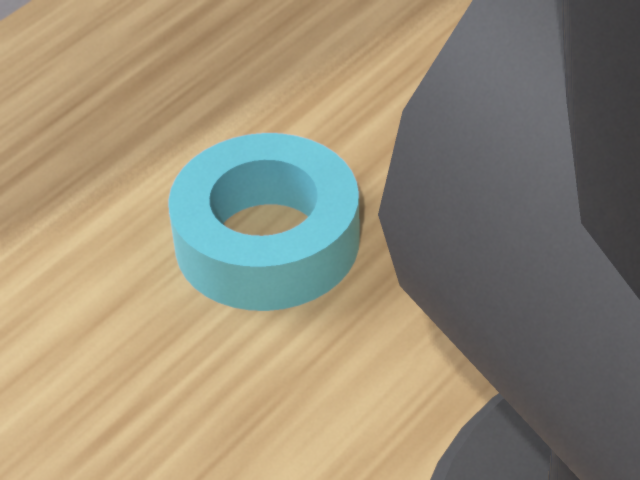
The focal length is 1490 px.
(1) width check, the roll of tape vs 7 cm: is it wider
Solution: No.
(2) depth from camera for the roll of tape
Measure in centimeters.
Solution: 42.0
